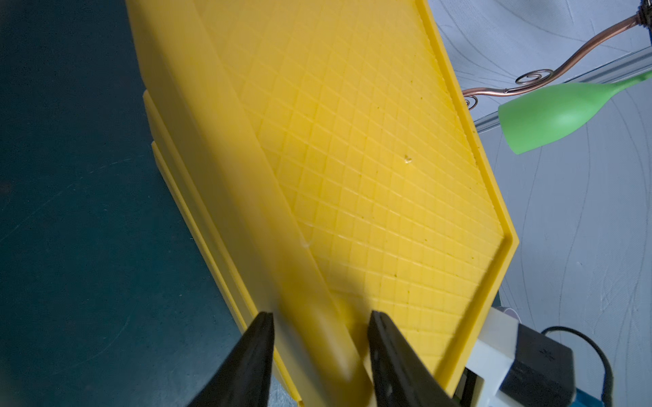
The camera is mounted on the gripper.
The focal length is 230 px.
Camera distance of the spot at (592, 157)?
[a] 50.7 cm [b] 31.9 cm
a
Give me the direct distance from the spot at (271, 112) to the spot at (303, 23).
[a] 8.9 cm [b] 1.3 cm [c] 2.4 cm [d] 4.6 cm
d
How far from the camera would you say the spot at (348, 41) is?
[a] 20.2 cm [b] 11.4 cm [c] 6.4 cm [d] 3.6 cm
b
Find the difference in distance from the camera, the spot at (156, 374) versus the spot at (352, 270).
[a] 6.5 cm [b] 23.7 cm [c] 12.4 cm [d] 3.4 cm
c
Q: distance between the spot at (592, 157) and the spot at (156, 374)?
[a] 22.0 cm [b] 11.2 cm [c] 84.8 cm [d] 43.2 cm
c
What's the camera depth reading for the spot at (228, 21)?
[a] 8.0 cm [b] 4.1 cm
a
From the camera, how far is the spot at (303, 23)?
[a] 10.0 cm [b] 20.1 cm
a
What is the distance between the camera and the spot at (271, 112)?
[a] 2.1 cm [b] 1.1 cm [c] 4.2 cm [d] 8.3 cm
d
